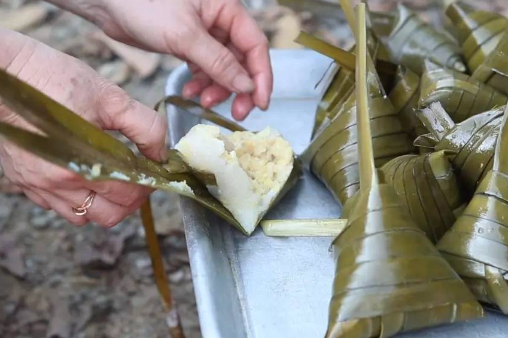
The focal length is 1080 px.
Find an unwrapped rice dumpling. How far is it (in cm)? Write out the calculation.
Position in the image: (240, 167)
Edge pixels: (185, 135), (282, 193)
Size in pixels = √((282 - 185)² + (193 - 135)²) = 113 px
Physical size ≈ 9.1 cm
Depth = focal length × physical size / size in pixels = 1080 × 9.1 / 113 = 87.0 cm
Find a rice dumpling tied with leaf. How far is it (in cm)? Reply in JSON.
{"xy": [505, 218], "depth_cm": 78.6}
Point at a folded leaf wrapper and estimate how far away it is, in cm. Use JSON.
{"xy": [90, 145], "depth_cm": 74.9}
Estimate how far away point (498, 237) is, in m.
0.780
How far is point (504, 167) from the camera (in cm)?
80.9
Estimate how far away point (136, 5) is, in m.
0.962
